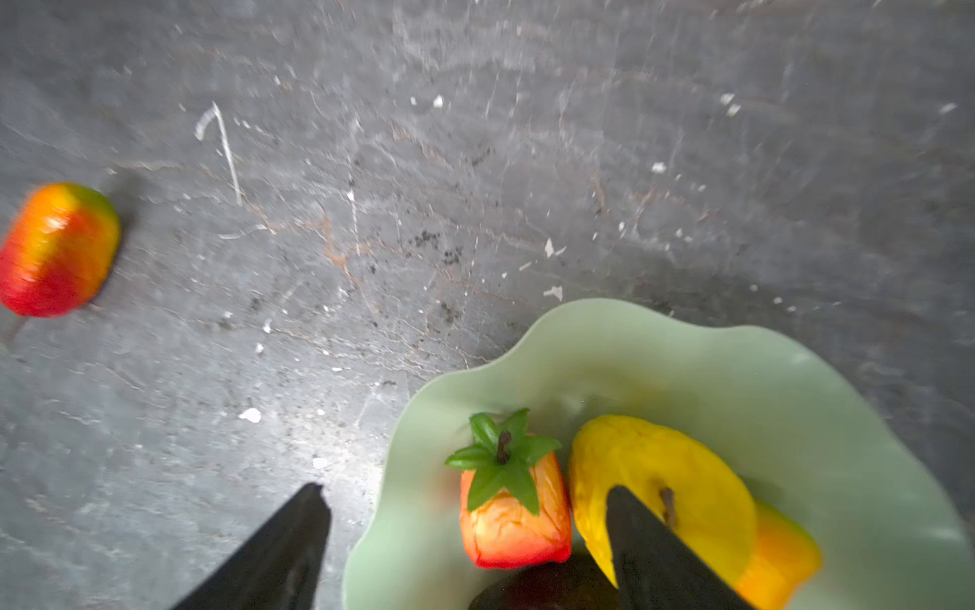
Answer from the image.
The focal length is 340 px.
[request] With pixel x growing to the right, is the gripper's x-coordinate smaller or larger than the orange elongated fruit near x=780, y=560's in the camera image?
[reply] smaller
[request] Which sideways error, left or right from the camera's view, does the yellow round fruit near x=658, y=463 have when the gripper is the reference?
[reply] right
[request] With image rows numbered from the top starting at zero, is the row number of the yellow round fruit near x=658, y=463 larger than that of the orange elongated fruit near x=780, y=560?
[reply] no
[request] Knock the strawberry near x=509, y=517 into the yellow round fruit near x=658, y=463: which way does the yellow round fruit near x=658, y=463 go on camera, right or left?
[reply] right
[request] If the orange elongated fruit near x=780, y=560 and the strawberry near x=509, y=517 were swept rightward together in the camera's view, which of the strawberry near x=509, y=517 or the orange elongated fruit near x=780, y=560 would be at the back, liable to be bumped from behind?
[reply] the strawberry
